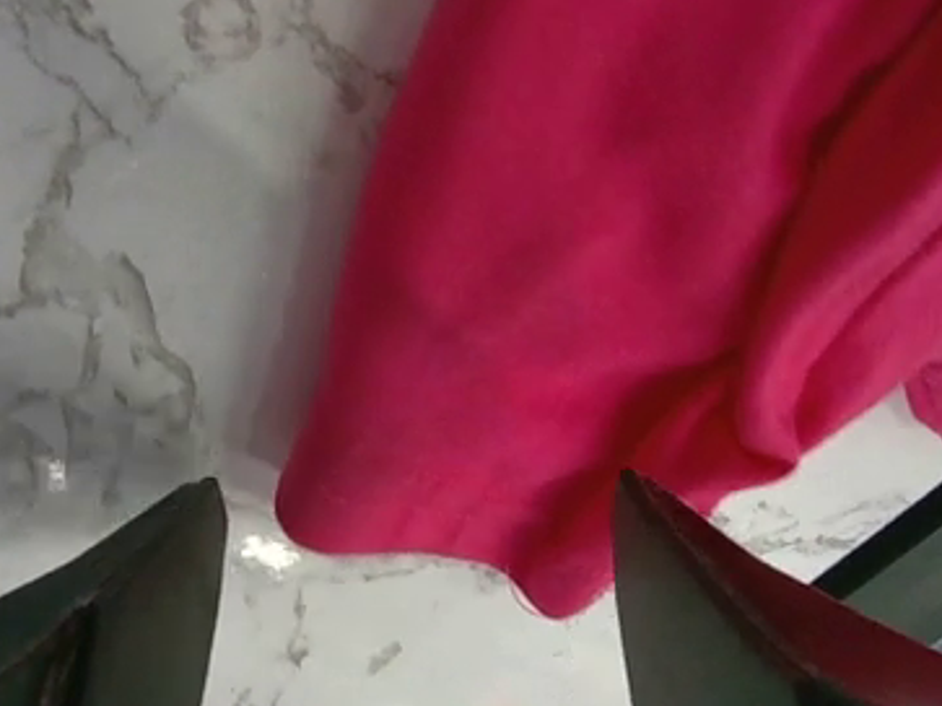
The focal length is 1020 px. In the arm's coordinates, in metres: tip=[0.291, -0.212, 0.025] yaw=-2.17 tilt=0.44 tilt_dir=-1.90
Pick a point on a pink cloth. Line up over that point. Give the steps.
Pink cloth: at (818, 94)
Spot straight below the gripper: (396, 472)
Offset right in the picture ≈ 0.053 m
Offset up in the picture ≈ 0.056 m
Picture right, in the arm's axes = (cos(yaw), sin(yaw)) = (cos(-2.17), sin(-2.17)) = (-0.564, -0.826)
Picture up, in the arm's axes = (-sin(yaw), cos(yaw)) = (0.826, -0.564)
Move = offset right · picture right + offset up · picture up = 0.053 · (-0.564, -0.826) + 0.056 · (0.826, -0.564) = (0.016, -0.075) m
Target = tip + move = (0.291, -0.212) + (0.016, -0.075) = (0.307, -0.287) m
Distance to move = √(0.016² + (-0.075)²) = 0.077 m
Lined up to begin with (within 0.02 m)? 0.077 ≥ 0.02, so no
